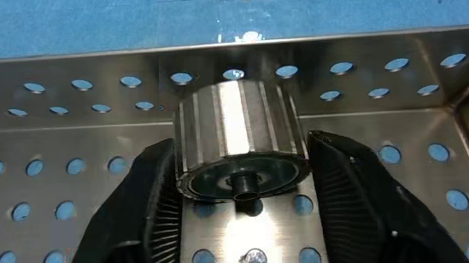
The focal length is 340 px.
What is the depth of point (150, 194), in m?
0.072
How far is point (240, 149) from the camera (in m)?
0.084
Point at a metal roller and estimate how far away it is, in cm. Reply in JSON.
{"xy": [241, 150], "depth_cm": 8.4}
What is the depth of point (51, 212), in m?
0.115
